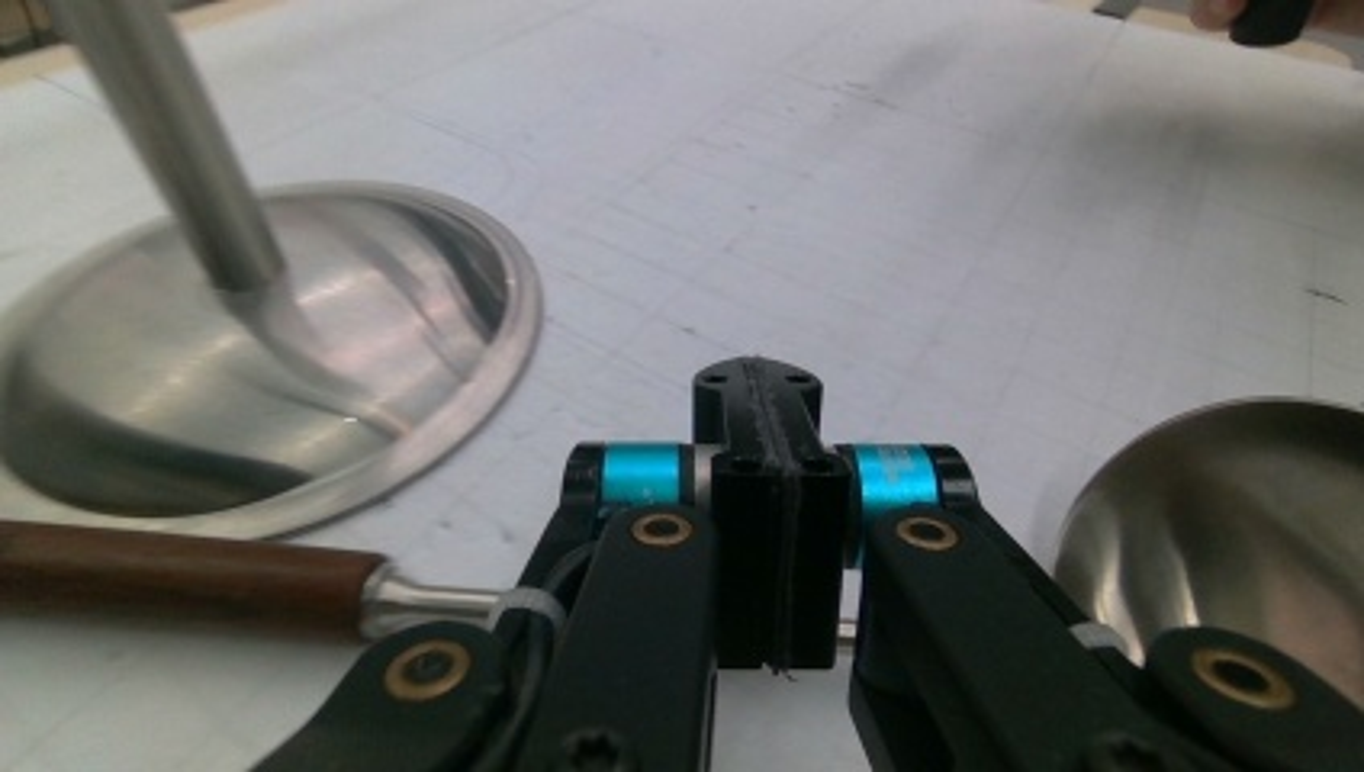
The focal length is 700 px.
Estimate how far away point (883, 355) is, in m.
0.199
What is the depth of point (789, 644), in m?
0.076
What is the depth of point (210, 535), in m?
0.148
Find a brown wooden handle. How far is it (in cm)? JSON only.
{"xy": [72, 570], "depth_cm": 13.1}
